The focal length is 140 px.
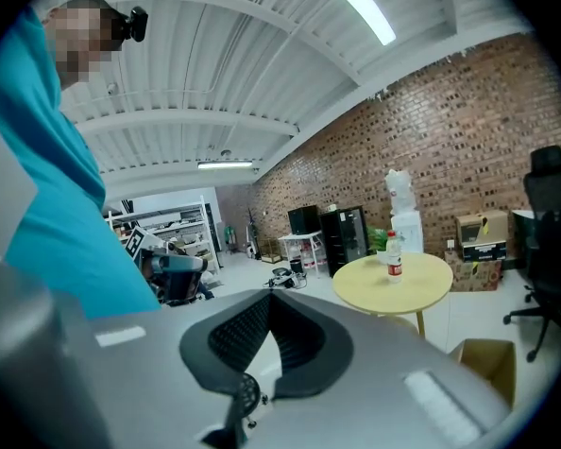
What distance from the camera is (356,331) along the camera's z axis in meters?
0.058

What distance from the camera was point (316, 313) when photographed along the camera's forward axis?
75 mm

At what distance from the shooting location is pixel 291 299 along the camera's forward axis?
0.307ft

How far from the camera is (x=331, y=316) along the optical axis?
7.1 cm

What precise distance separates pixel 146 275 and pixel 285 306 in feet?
1.030

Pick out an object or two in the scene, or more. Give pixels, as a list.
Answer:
- bottle (394,256)

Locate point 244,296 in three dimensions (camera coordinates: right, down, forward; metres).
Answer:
(-0.025, 0.052, 0.095)

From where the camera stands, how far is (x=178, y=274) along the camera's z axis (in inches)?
9.22

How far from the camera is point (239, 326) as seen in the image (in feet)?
0.241

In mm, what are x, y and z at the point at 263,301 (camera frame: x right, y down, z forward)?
(-12, 55, 97)

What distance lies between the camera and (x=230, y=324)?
0.067 meters

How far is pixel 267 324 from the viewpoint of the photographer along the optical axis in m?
0.102
